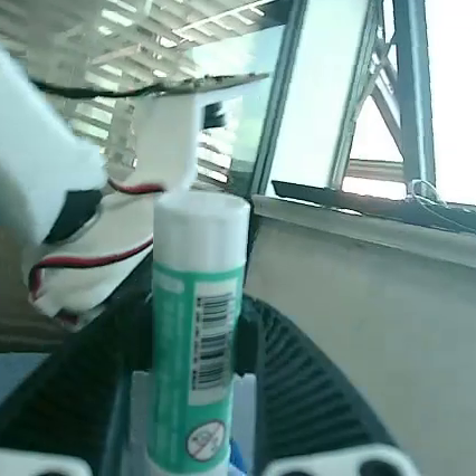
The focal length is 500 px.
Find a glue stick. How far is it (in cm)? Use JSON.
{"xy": [200, 225], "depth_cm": 10.9}
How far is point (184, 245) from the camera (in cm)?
11.1
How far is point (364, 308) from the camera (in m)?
0.629
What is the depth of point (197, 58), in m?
0.779
